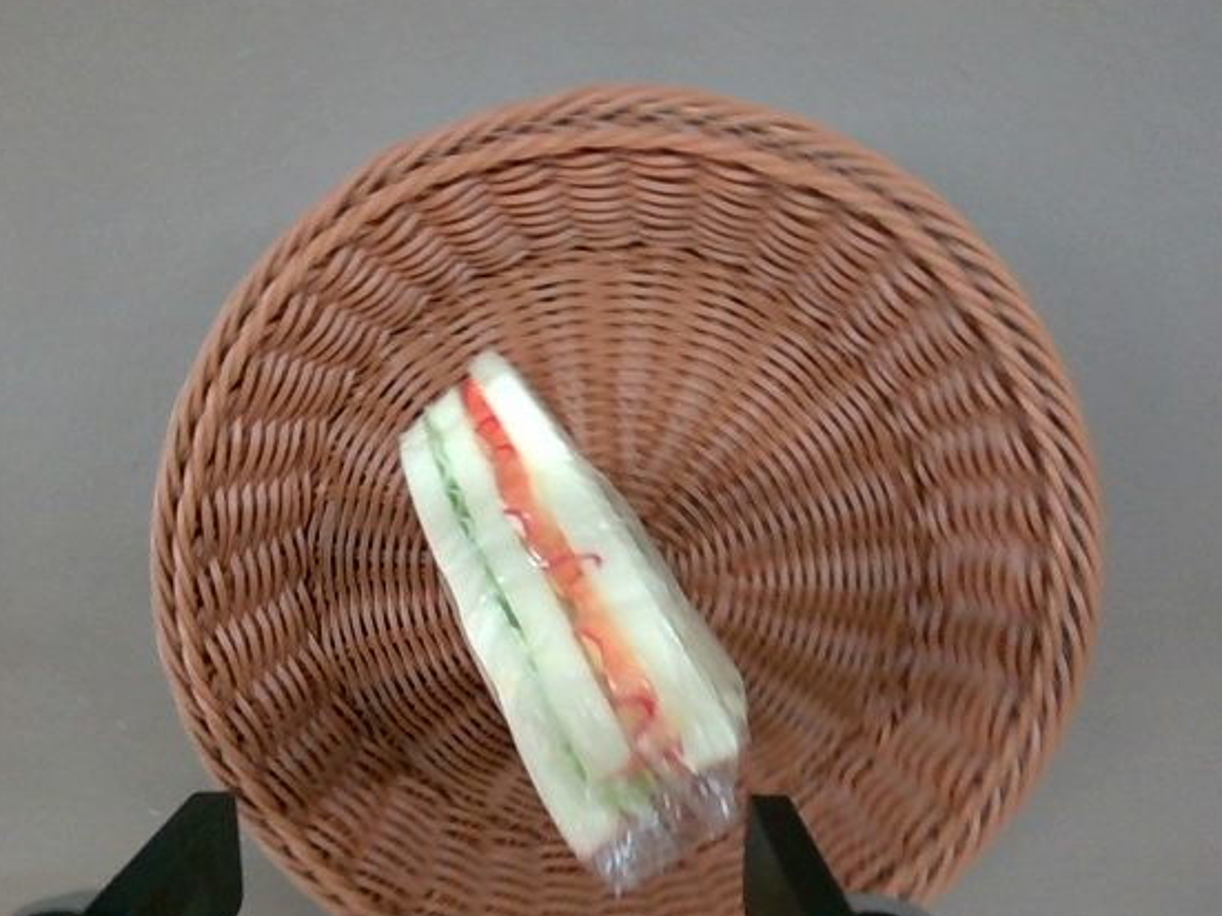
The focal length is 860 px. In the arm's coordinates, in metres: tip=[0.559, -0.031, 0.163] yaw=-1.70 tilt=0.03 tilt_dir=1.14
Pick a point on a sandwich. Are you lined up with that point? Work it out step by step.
Sandwich: pixel (568, 624)
Where the gripper would land: (518, 710)
Gap right in the image: about 0.012 m
Gap up in the image: about 0.019 m
Image right, in the arm's axes = (cos(yaw), sin(yaw)) = (cos(-1.70), sin(-1.70)) = (-0.129, -0.992)
Image up, in the arm's axes = (-sin(yaw), cos(yaw)) = (0.992, -0.129)
Move = gap right * image right + gap up * image up = 0.012 * (-0.129, -0.992) + 0.019 * (0.992, -0.129) = (0.017, -0.014) m
New position = tip + move = (0.559, -0.031) + (0.017, -0.014) = (0.576, -0.045) m
Length of the move = sqrt(0.017^2 + (-0.014)^2) = 0.022 m
Lined up (within 0.02 m)? 0.022 >= 0.02, so no
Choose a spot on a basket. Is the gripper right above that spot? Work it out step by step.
Basket: pixel (890, 431)
Where the gripper would land: (518, 710)
Gap right in the image: about 0.122 m
Gap up in the image: about 0.064 m
Image right, in the arm's axes = (cos(yaw), sin(yaw)) = (cos(-1.70), sin(-1.70)) = (-0.129, -0.992)
Image up, in the arm's axes = (-sin(yaw), cos(yaw)) = (0.992, -0.129)
Move = gap right * image right + gap up * image up = 0.122 * (-0.129, -0.992) + 0.064 * (0.992, -0.129) = (0.048, -0.129) m
New position = tip + move = (0.559, -0.031) + (0.048, -0.129) = (0.607, -0.160) m
Length of the move = sqrt(0.048^2 + (-0.129)^2) = 0.138 m
Lined up (within 0.02 m)? 0.138 >= 0.02, so no
